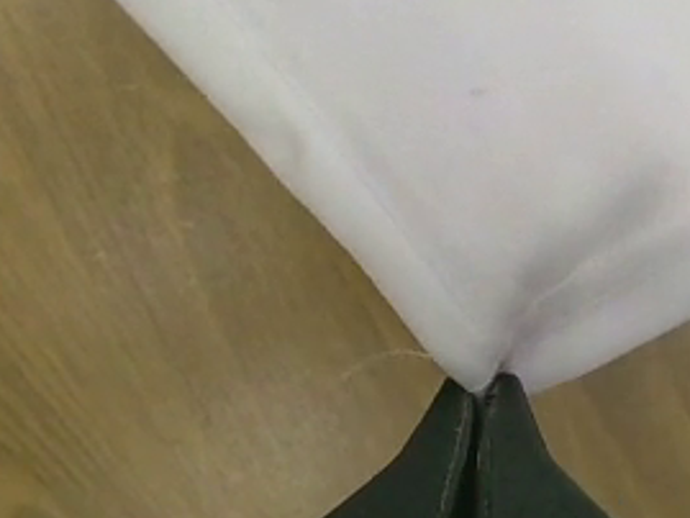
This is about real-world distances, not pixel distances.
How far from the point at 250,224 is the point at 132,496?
0.06 meters

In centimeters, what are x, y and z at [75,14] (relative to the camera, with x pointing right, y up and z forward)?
(-4.8, 4.4, 19.4)

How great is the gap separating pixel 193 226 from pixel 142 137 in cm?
1.9

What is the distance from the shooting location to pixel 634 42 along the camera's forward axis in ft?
0.60

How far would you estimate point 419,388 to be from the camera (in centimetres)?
20.5

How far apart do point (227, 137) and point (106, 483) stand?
7.6 cm

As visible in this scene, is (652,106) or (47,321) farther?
(47,321)

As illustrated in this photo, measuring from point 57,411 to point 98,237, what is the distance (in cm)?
3.7

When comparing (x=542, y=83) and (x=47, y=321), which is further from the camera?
(x=47, y=321)

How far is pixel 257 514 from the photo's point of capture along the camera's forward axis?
214 mm

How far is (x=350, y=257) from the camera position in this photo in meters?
0.20

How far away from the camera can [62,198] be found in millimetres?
202

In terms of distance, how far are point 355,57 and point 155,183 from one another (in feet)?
0.15

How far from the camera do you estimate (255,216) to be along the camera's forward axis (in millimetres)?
200

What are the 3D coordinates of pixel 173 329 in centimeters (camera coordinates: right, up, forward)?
(-3.3, -1.4, 20.6)

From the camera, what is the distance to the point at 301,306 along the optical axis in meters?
0.20

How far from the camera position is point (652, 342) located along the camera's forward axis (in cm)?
20.0

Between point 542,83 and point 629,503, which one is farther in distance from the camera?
point 629,503

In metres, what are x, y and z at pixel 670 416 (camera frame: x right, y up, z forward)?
(0.068, -0.033, 0.203)

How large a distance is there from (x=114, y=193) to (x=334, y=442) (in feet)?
0.21

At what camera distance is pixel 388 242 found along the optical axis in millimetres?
196
